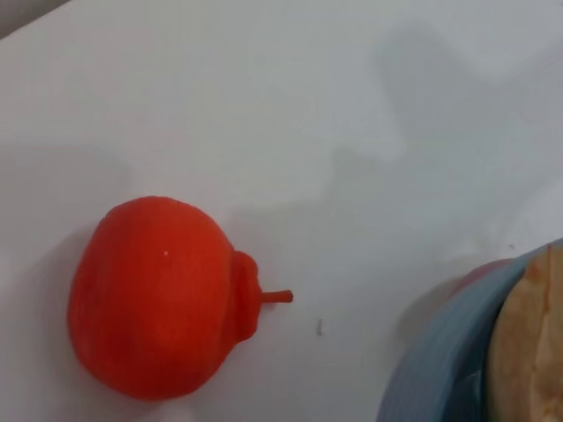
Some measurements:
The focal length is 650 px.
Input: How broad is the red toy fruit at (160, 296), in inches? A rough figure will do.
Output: 3in
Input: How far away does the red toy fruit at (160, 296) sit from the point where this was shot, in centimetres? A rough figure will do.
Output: 25cm
